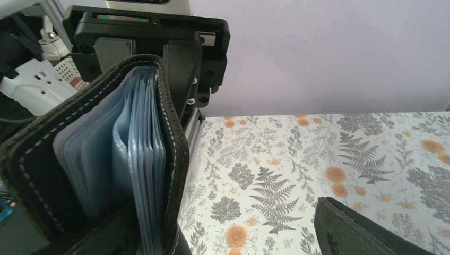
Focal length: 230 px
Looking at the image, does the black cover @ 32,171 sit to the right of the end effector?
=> no
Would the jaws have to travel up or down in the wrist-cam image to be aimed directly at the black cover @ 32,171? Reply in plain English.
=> Go up.
